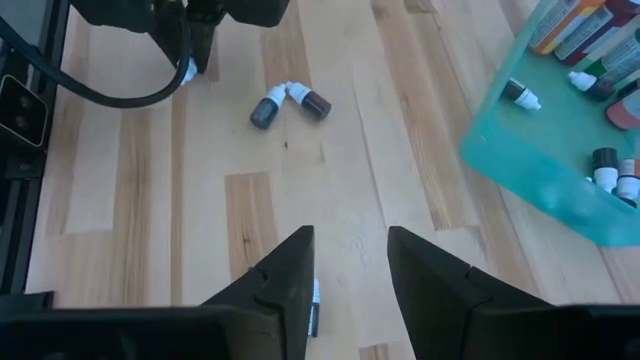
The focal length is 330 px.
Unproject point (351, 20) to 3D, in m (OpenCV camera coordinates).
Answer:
(0.035, -0.185, 0.370)

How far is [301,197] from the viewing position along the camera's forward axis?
0.930ft

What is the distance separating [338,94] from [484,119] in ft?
0.452

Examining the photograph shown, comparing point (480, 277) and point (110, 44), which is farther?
point (110, 44)

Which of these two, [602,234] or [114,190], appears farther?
[602,234]

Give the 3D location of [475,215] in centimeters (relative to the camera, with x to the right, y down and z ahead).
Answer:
(14.3, 3.0, 29.9)

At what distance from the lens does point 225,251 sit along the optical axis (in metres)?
0.258

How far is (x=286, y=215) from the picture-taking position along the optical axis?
275 millimetres

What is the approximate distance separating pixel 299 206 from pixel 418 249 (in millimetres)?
200

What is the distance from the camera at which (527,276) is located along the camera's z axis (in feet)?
0.931

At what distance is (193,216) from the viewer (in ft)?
0.868

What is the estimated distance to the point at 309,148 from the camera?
11.88 inches

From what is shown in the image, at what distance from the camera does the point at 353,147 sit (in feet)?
1.013

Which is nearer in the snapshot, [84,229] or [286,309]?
[286,309]

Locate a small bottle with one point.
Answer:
[313, 305]

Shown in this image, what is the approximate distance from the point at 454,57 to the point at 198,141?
0.966 feet

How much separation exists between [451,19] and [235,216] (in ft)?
1.138

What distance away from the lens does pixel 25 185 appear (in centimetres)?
25.6
